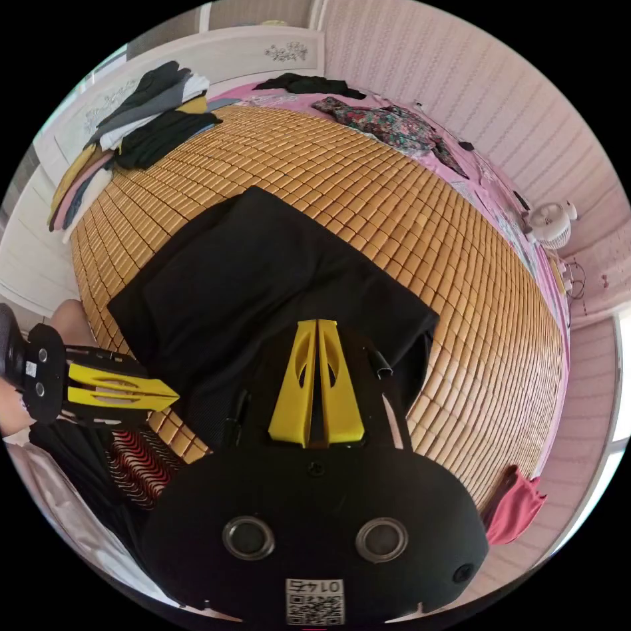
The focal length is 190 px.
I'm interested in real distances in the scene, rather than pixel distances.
distance from the spot at (232, 168) to the spot at (226, 232) is roughly 0.200 m
The depth of the spot at (215, 372) is 0.198 m.
For the spot at (232, 168) versus the spot at (226, 232), the deeper object is the spot at (232, 168).
As the crow flies, the spot at (345, 180) to the spot at (267, 321) is 0.316 m.
